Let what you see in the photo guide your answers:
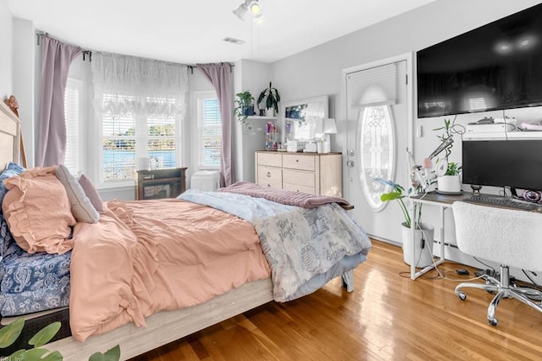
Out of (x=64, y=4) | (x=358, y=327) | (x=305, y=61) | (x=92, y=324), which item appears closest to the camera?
(x=92, y=324)

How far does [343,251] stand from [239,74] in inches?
154

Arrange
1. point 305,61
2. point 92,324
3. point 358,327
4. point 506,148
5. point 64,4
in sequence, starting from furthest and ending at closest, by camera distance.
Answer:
point 305,61, point 64,4, point 506,148, point 358,327, point 92,324

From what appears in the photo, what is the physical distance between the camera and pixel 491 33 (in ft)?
8.48

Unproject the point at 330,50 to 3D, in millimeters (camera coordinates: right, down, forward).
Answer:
(825, -1788, 4375)

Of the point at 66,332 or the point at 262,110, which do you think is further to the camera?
the point at 262,110

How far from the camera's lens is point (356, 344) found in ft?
6.22

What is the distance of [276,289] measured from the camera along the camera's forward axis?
2.07 m

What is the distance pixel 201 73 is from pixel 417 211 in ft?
14.0

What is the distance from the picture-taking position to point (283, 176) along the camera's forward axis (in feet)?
14.9

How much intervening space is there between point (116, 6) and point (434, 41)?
10.8 ft

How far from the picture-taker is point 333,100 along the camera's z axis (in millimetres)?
4367

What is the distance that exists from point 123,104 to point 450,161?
182 inches

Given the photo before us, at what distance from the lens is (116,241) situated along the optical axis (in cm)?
157

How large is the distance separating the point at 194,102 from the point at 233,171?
1.45 metres

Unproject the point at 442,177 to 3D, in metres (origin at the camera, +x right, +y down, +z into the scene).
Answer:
(1.53, -0.03, 2.83)

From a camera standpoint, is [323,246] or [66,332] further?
[323,246]

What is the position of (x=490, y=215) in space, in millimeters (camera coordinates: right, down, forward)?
(1389, 221, 2012)

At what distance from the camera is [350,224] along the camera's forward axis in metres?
2.45

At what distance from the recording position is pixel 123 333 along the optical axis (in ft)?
5.16

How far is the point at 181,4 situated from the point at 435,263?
360 cm

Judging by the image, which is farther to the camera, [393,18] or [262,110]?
[262,110]

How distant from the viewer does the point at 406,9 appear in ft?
11.2
